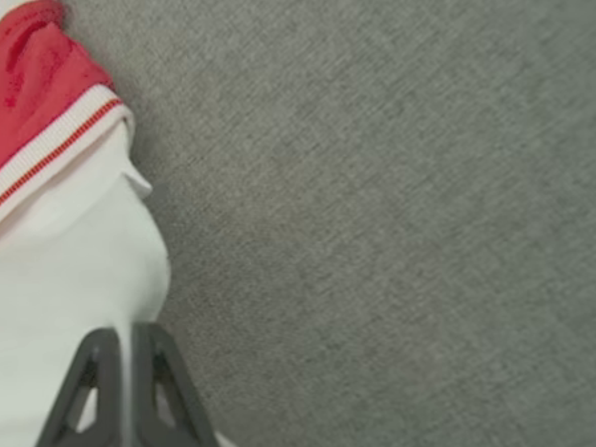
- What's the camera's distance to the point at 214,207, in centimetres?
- 16.4 centimeters from the camera.
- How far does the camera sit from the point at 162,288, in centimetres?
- The camera is 14.0 centimeters from the point at 162,288.
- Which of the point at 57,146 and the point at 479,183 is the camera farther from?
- The point at 57,146 sits farther back.
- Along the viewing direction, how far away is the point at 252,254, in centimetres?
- Roughly 15.7 centimeters from the viewpoint.
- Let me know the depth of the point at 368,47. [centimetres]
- I'd say 15.8 centimeters.
